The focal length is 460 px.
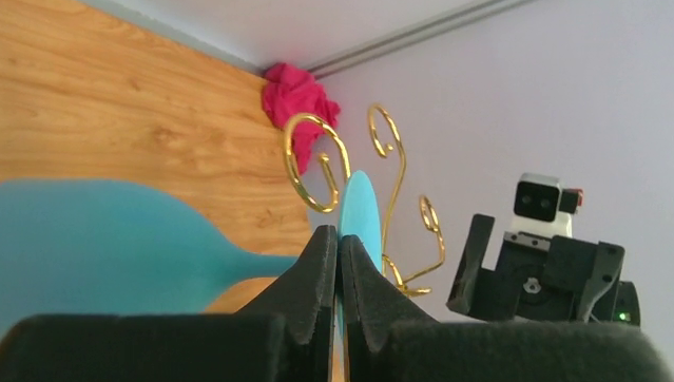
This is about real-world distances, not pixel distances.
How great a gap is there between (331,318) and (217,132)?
2.182 ft

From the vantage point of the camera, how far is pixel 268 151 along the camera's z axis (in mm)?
830

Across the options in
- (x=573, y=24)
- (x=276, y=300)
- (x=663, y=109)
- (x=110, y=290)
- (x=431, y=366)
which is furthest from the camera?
(x=573, y=24)

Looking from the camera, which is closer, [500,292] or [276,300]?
[276,300]

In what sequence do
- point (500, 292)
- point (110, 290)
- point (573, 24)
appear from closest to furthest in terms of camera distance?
point (110, 290), point (500, 292), point (573, 24)

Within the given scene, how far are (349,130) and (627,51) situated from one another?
1.694 ft

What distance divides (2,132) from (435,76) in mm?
706

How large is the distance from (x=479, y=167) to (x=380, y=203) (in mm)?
207

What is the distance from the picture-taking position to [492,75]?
2.754 ft

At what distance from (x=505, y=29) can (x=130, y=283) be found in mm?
832

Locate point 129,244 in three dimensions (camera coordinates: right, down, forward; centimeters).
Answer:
(-8.0, 2.1, 17.6)

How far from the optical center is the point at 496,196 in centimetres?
84.1

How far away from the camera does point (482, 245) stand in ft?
1.434

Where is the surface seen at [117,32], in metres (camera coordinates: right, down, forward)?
(-0.275, -0.199, 0.564)

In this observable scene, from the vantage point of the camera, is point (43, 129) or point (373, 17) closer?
point (43, 129)

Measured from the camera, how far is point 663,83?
729 millimetres

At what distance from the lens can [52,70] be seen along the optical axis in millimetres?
467

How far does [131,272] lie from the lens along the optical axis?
173 millimetres

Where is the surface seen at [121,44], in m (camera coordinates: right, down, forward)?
(-0.269, -0.183, 0.564)

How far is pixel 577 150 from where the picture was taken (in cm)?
78.4

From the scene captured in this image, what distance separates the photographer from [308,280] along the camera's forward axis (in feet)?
0.321

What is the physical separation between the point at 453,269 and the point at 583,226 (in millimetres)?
241

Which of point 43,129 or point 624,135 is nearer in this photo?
point 43,129
